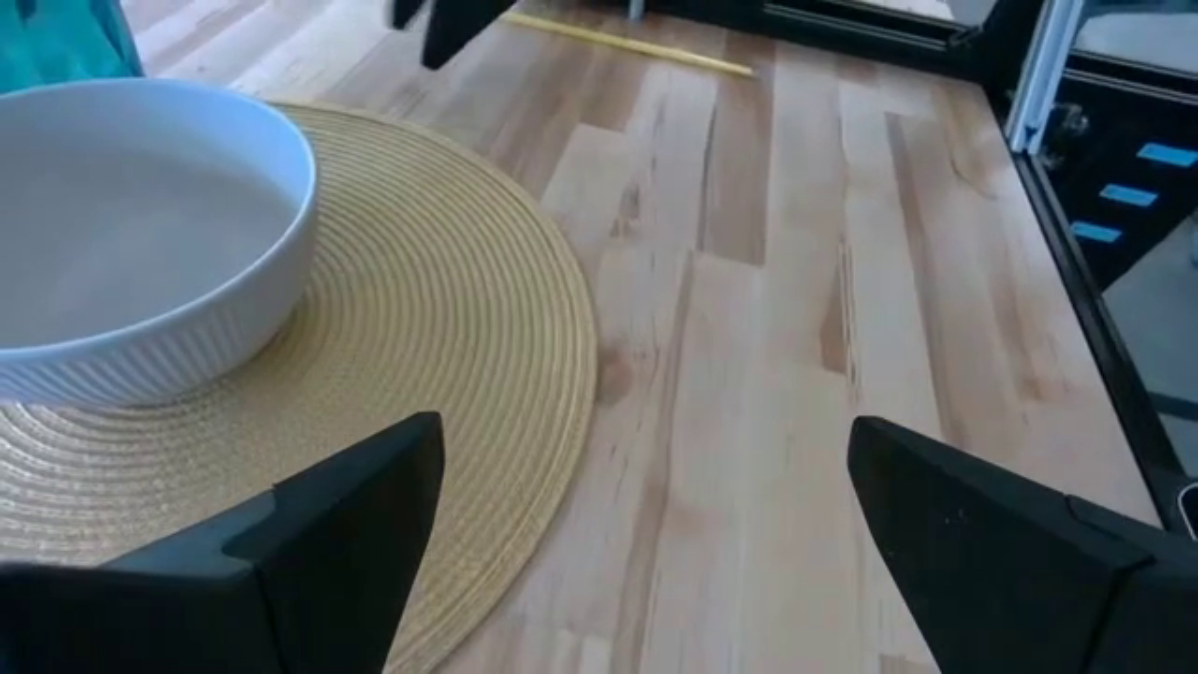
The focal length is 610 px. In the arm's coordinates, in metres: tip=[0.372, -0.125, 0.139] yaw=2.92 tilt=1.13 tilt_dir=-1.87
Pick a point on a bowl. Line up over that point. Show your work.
Bowl: at (131, 208)
Spot straight below the gripper: (568, 669)
Offset right in the picture ≈ -0.204 m
Offset up in the picture ≈ 0.161 m
Picture right, in the arm's axes = (cos(yaw), sin(yaw)) = (cos(2.92), sin(2.92)) = (-0.976, 0.220)
Picture up, in the arm's axes = (-sin(yaw), cos(yaw)) = (-0.220, -0.976)
Move = offset right × picture right + offset up × picture up = -0.204 × (-0.976, 0.220) + 0.161 × (-0.220, -0.976) = (0.164, -0.202) m
Target = tip + move = (0.372, -0.125) + (0.164, -0.202) = (0.536, -0.327) m
Length of the move = √(0.164² + (-0.202)²) = 0.260 m
Lined up before moving (within 0.02 m)? 0.260 ≥ 0.02, so no
